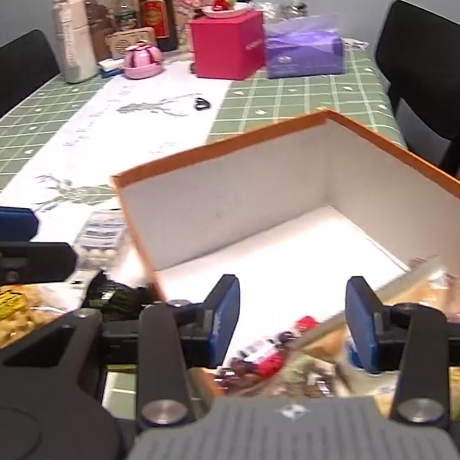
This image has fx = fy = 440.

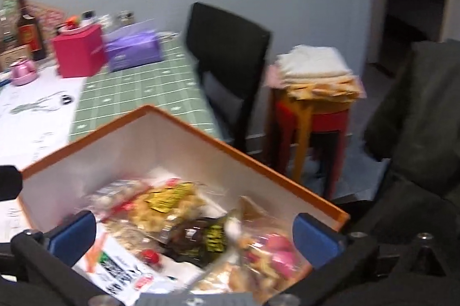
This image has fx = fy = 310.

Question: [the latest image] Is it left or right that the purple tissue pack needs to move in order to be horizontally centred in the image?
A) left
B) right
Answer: B

